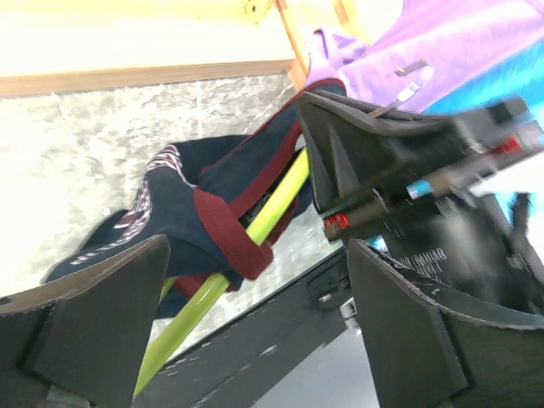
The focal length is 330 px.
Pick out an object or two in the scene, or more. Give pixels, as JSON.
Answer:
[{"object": "hanger", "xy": [270, 210]}]

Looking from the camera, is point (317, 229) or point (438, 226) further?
point (317, 229)

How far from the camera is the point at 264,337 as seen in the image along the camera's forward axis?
0.508 m

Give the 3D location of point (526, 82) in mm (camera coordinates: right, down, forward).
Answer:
(311, -151, 400)

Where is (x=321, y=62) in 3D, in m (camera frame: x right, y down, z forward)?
(0.093, -0.264, 0.608)

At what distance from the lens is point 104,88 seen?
17.52 inches

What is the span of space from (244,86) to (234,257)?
453 mm

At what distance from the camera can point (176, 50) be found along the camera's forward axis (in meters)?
0.509

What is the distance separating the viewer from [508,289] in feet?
0.460

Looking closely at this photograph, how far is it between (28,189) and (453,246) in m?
0.430

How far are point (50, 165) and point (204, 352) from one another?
0.310m

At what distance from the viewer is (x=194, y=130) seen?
50.8 cm

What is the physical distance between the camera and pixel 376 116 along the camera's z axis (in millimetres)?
185

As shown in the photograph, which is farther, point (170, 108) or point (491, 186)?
point (170, 108)

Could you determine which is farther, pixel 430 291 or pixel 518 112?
pixel 518 112

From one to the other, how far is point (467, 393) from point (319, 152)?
16.3 centimetres

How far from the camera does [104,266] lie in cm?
10.4

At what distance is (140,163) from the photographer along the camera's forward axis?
454mm
